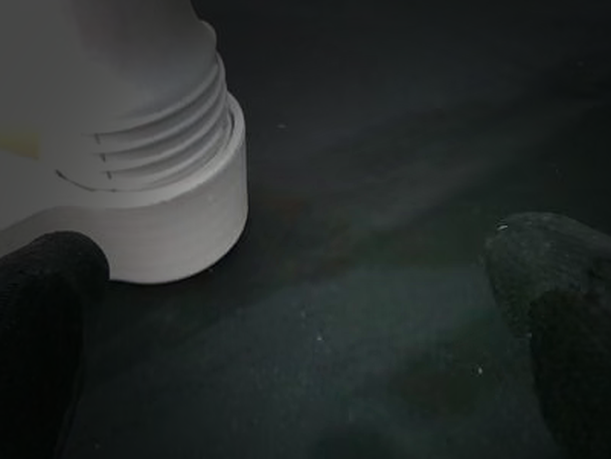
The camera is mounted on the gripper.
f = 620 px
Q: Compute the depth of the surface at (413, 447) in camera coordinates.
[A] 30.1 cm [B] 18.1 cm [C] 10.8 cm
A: B
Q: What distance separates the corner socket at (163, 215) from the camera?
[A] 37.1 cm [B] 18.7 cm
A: B
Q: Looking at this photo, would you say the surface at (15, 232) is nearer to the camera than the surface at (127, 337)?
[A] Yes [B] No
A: A
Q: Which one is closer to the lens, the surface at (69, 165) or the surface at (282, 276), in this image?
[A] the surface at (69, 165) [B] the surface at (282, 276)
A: A
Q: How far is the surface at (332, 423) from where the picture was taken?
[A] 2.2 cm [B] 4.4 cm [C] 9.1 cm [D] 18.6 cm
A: D
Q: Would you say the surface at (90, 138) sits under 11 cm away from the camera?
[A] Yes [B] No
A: B
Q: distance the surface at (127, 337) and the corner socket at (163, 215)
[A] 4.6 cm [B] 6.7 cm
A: A
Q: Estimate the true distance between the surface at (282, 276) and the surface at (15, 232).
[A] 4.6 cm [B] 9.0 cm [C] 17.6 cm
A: B
